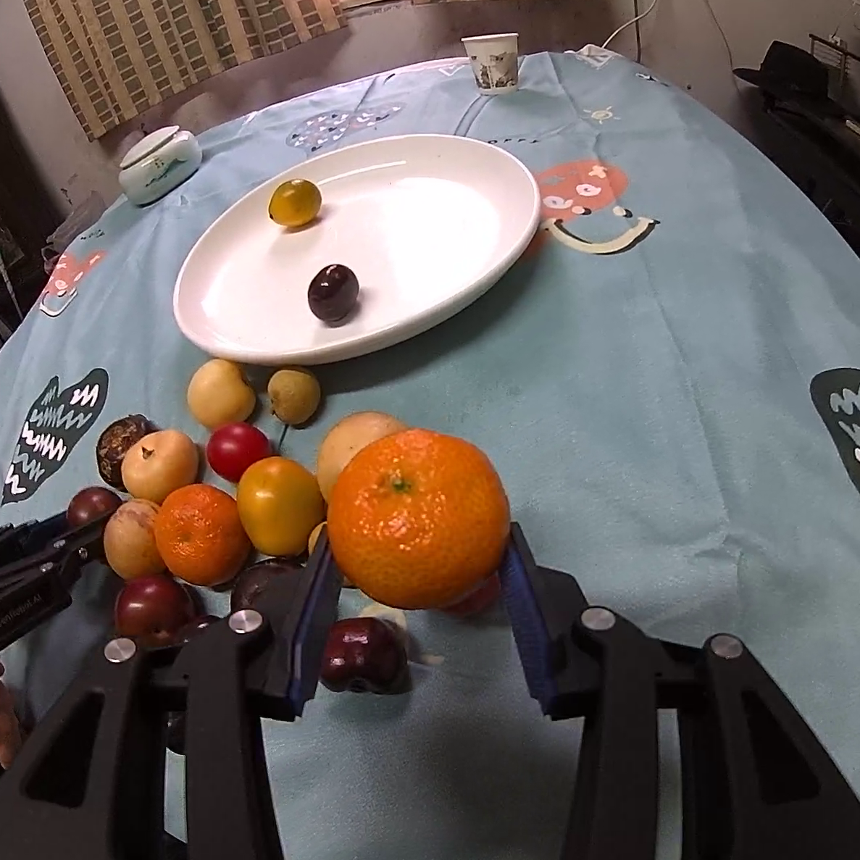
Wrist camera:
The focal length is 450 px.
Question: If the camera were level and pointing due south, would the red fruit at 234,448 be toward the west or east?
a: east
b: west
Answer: a

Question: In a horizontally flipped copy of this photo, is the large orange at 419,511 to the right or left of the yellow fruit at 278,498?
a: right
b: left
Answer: b

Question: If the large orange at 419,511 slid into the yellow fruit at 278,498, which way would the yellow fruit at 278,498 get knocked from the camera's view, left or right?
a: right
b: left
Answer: b

